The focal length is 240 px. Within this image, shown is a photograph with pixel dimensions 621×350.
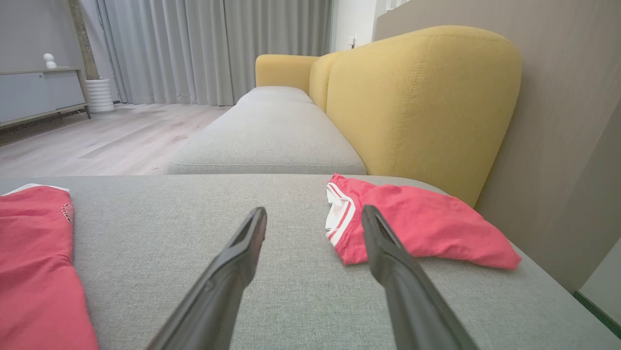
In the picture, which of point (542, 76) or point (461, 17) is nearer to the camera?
point (542, 76)

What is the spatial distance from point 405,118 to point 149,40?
3.902 m

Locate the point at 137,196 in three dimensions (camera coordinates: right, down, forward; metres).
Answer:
(-0.257, 0.003, 0.348)

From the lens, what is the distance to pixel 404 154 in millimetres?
611

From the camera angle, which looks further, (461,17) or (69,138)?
(69,138)

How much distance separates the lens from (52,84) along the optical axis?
1.984m

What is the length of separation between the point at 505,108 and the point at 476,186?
0.212 meters

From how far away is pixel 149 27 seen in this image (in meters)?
3.012

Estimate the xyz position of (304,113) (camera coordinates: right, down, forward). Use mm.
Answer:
(-32, -382, 1127)

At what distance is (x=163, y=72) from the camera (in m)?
3.253

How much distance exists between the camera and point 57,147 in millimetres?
1649

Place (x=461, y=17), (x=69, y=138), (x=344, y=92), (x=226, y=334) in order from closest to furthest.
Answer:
(x=226, y=334) < (x=461, y=17) < (x=344, y=92) < (x=69, y=138)

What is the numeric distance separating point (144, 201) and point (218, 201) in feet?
0.337

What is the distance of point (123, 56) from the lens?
10.165 feet

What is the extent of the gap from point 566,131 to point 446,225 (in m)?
0.440

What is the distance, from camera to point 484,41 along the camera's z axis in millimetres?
508

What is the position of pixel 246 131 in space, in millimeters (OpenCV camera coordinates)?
(-211, -206, 775)

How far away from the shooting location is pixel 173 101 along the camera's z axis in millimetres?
3457

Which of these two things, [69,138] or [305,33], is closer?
[69,138]

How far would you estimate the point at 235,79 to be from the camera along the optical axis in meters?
3.412

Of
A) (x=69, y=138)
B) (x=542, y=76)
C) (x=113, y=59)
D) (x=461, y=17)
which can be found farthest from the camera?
(x=113, y=59)

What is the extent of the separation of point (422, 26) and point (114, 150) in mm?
1990

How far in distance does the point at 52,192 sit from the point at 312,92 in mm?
2195
